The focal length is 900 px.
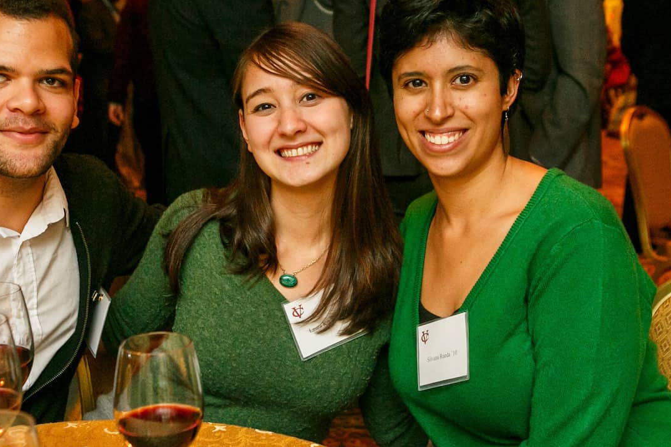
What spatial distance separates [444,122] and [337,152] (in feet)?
0.93

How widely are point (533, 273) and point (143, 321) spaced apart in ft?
2.60

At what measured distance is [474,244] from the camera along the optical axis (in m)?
1.52

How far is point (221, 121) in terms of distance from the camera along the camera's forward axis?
309 cm

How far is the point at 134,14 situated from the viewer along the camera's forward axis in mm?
4812

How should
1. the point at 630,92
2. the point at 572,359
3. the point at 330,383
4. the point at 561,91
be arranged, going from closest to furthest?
1. the point at 572,359
2. the point at 330,383
3. the point at 561,91
4. the point at 630,92

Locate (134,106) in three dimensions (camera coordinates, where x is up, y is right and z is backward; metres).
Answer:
(0.66, -1.14, -5.02)

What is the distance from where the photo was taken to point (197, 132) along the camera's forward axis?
3123mm

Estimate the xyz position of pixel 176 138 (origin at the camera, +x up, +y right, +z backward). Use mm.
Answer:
(303, -568, -3178)

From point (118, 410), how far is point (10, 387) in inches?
6.4

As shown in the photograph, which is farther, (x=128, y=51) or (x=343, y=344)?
(x=128, y=51)

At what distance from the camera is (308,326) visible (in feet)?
5.29

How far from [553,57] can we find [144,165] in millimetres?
3329

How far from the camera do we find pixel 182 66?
3117mm

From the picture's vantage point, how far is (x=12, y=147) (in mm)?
1515

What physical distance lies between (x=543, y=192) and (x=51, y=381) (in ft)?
3.00

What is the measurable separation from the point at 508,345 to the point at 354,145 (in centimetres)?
53

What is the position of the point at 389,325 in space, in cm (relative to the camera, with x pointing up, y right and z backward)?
(-19, 10, -166)

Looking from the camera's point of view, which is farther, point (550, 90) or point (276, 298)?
point (550, 90)

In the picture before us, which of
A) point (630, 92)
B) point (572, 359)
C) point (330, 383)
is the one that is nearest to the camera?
point (572, 359)

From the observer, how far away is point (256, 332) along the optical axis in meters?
1.63

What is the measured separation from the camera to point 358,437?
10.1ft

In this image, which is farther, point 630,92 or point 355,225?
point 630,92
